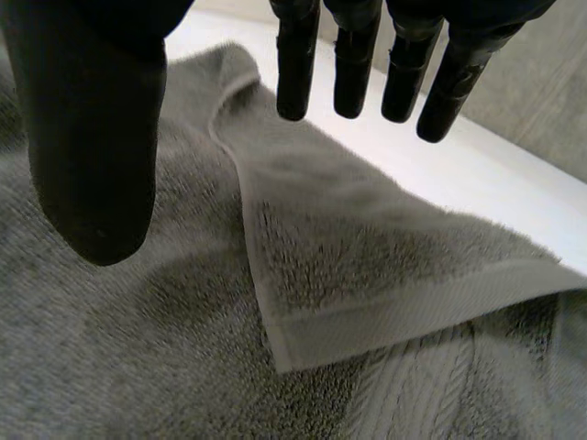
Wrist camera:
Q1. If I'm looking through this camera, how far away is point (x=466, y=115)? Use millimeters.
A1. I'd estimate 647 millimeters.

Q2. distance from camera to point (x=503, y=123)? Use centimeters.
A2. 61 centimeters.

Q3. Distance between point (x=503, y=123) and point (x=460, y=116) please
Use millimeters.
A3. About 71 millimeters apart.

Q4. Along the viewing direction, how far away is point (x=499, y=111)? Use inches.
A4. About 24 inches.

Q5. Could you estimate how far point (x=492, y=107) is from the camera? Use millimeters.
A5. The depth is 614 millimeters.

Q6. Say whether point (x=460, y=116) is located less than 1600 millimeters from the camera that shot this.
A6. Yes

